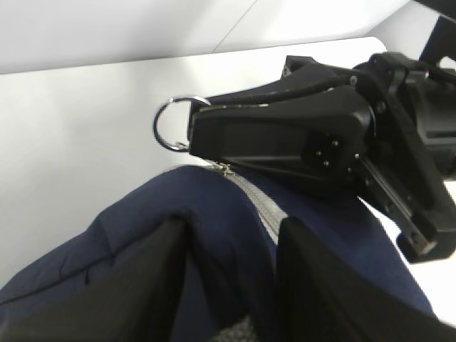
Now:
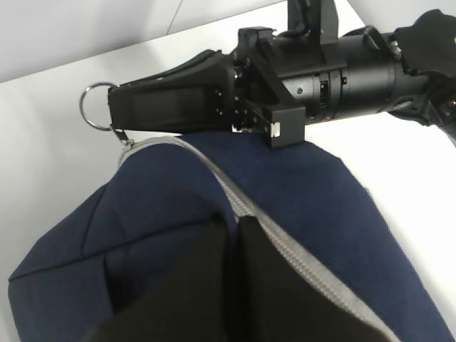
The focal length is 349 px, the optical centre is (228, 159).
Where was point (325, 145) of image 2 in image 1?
hidden
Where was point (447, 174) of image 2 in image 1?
out of view
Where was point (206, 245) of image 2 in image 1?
on the gripper
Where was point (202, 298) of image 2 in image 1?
on the gripper
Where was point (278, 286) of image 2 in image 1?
on the gripper
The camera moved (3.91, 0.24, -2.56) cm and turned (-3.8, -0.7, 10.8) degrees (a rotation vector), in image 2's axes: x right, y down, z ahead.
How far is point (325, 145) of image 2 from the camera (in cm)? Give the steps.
Same point in image 1: hidden, so can't triangulate
Estimated depth ≈ 47.4 cm
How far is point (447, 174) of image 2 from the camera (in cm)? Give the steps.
Same point in image 1: out of view, so can't triangulate
Estimated depth ≈ 58.8 cm
